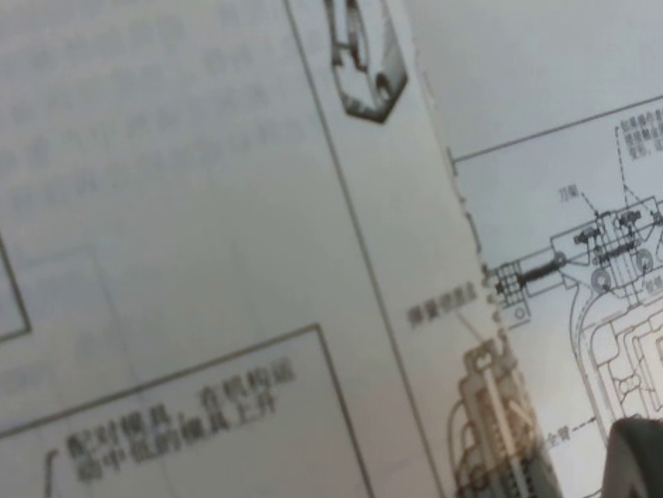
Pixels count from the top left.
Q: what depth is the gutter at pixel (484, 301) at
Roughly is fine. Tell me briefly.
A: It's roughly 12 cm from the lens.
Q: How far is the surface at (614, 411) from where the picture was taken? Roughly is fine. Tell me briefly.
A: Looks like 16 cm.
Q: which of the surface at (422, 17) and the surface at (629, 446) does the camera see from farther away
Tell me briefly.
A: It's the surface at (422, 17).
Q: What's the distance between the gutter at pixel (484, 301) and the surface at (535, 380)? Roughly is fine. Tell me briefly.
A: approx 4 cm
